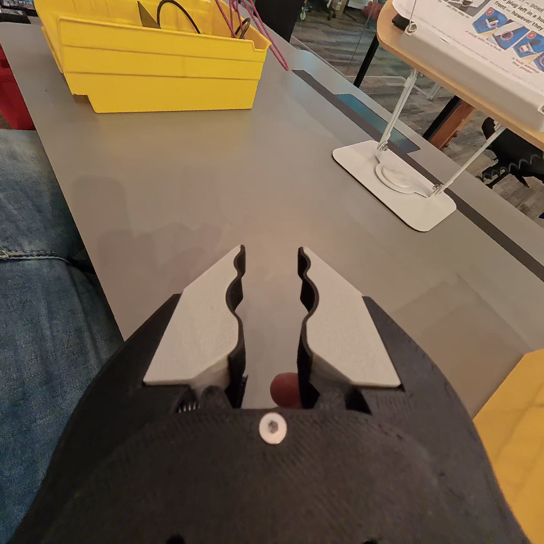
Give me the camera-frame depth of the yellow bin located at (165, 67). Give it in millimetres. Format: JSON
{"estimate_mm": 325}

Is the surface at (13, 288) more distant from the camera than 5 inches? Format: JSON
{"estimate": true}

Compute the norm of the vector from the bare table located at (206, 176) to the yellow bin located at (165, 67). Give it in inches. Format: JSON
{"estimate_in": 6.6}

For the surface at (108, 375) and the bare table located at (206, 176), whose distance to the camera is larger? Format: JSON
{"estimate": "bare table located at (206, 176)"}

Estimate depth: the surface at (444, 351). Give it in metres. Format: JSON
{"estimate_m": 0.264}

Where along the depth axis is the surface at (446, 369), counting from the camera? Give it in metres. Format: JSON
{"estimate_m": 0.252}

